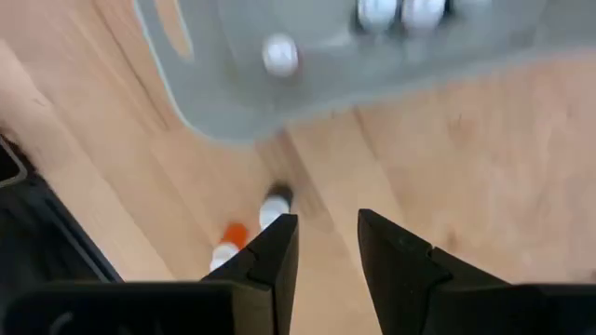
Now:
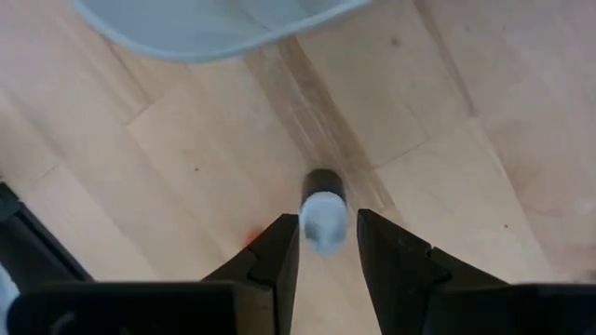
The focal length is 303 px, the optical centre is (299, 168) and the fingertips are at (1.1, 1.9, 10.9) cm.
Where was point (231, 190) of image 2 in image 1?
[217, 194]
